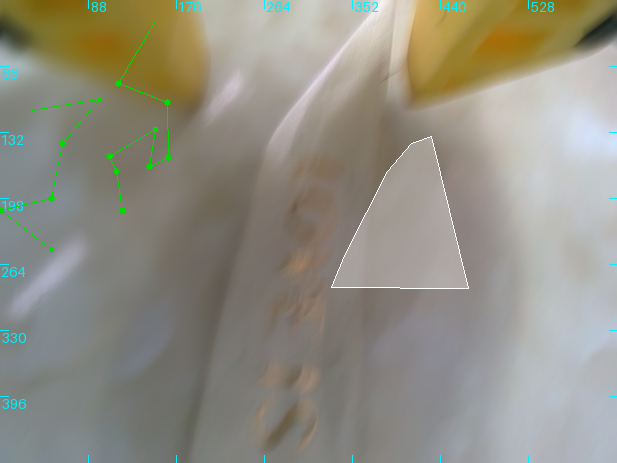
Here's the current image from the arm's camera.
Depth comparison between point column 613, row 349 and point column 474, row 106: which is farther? point column 474, row 106
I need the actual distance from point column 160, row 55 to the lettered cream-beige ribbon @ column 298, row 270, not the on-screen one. roughly 4.6 cm
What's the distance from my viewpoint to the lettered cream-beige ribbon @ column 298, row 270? roughly 7.1 cm
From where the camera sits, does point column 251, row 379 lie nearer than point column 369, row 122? yep
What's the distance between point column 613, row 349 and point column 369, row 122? roughly 6.8 cm
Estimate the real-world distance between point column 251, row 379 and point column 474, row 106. roughly 8.8 cm
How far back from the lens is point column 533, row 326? roughly 7.0 cm
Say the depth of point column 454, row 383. roughly 6.3 cm
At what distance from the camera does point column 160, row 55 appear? roughly 6.8 cm
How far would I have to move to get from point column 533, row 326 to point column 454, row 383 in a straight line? roughly 2.1 cm
